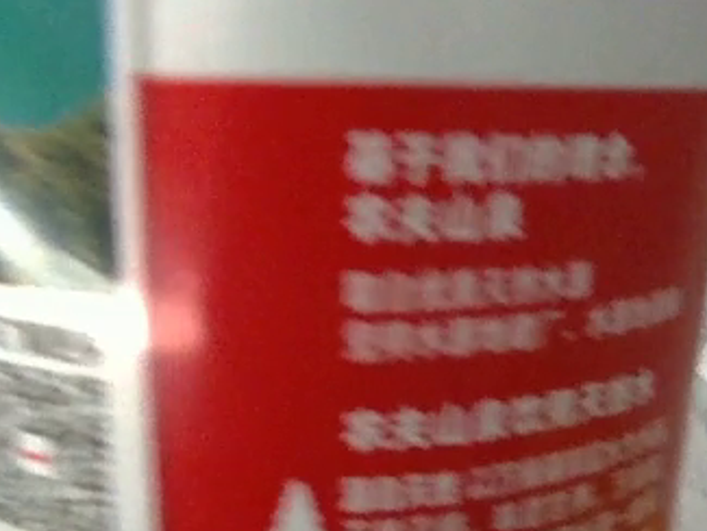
- Camera distance of pixel [207, 229] (m)? Tell me briefly.
- Pixel [207, 229] sits about 0.052 m away.
- Say how far pixel [340, 488] is from pixel [207, 229]. I need it in m. Tell me briefly.
- Approximately 0.019 m.
- What distance is there between pixel [88, 42] and pixel [353, 357] (m)? Tell me briefly.
- Roughly 0.025 m in a straight line.
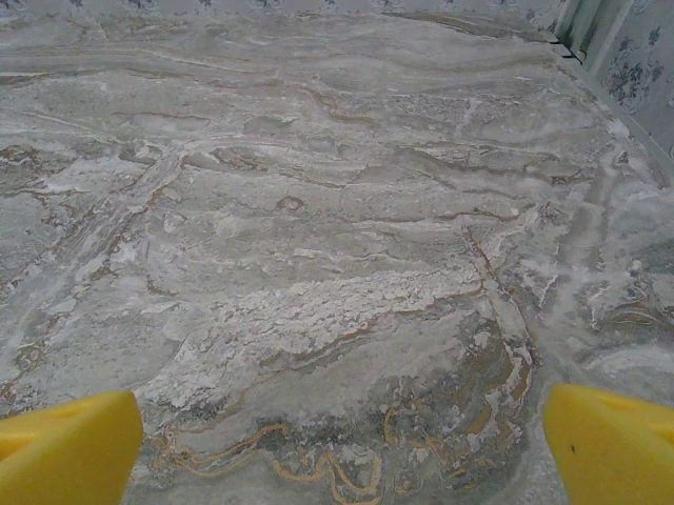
- Camera distance of pixel [162, 361] (m)? Tell me briefly.
- Pixel [162, 361] sits about 0.167 m away.
- Say how far pixel [162, 361] is from pixel [186, 203]. I need it in m. Tell me briefly.
- Approximately 0.093 m.
- What distance is there between pixel [253, 275] and pixel [36, 264] (m)? Tell me briefly.
- Roughly 0.106 m in a straight line.
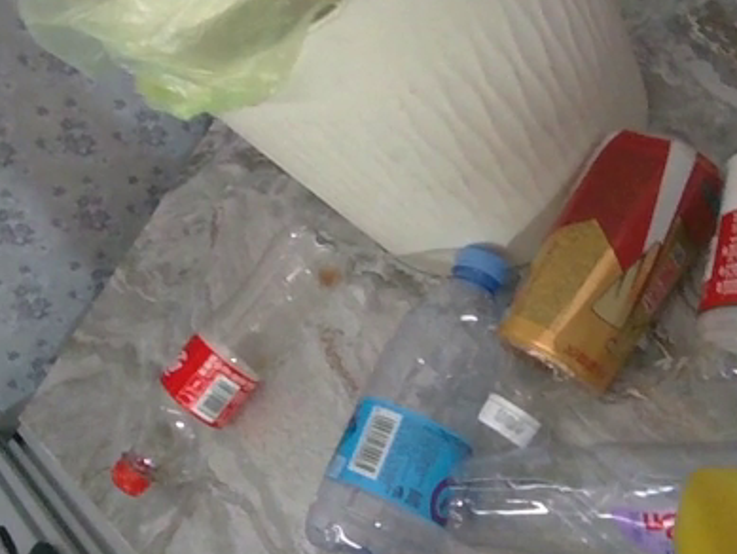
- Camera distance of pixel [681, 344] (m)? Tell me briefly.
- Pixel [681, 344] sits about 0.417 m away.
- Say how far pixel [421, 541] is from pixel [618, 262]. I need it in m. Tell me briefly.
- Approximately 0.177 m.
- What distance is there between pixel [340, 0] and pixel [681, 344] (m)? Tell me briefly.
- Roughly 0.262 m in a straight line.
